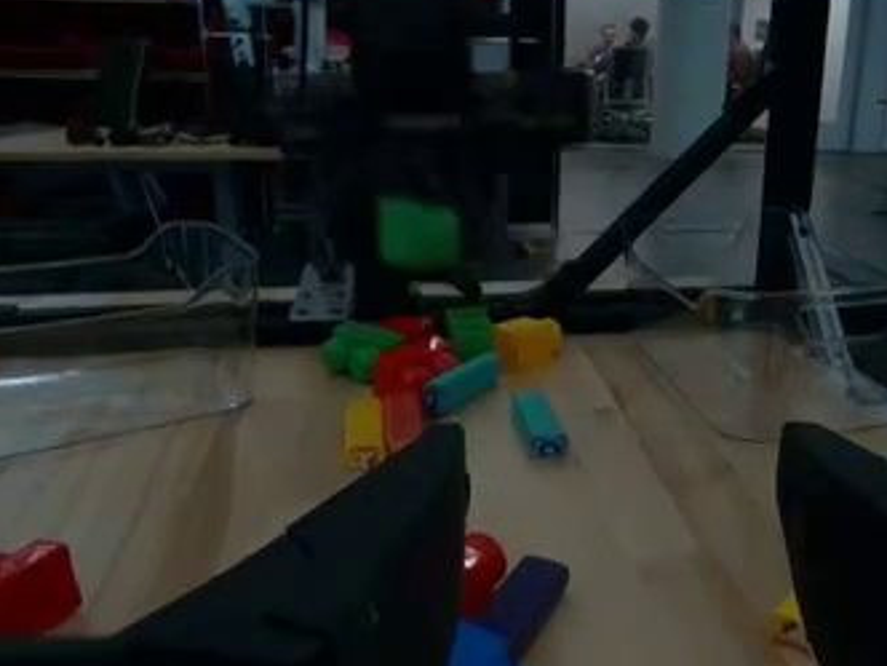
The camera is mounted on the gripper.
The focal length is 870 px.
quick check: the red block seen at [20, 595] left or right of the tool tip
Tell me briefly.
With the gripper as reference, the red block seen at [20, 595] sits to the left.
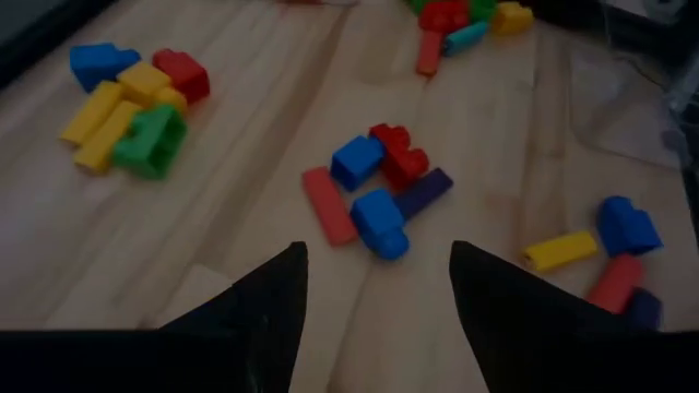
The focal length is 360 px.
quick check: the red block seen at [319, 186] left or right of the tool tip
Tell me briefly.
With the gripper as reference, the red block seen at [319, 186] sits to the left.
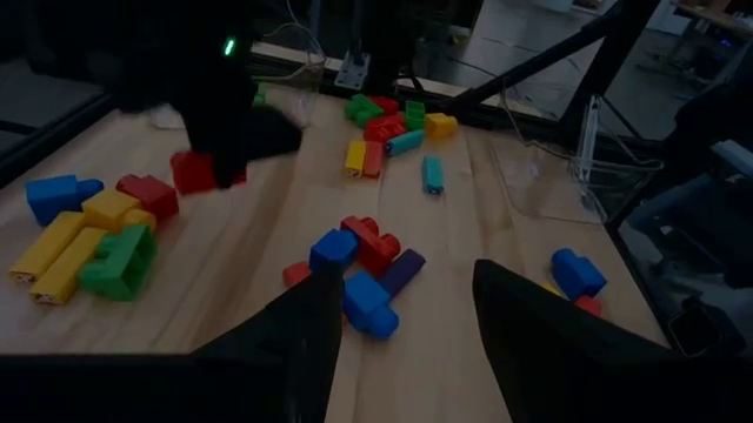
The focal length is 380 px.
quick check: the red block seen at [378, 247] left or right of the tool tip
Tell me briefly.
With the gripper as reference, the red block seen at [378, 247] sits to the left.
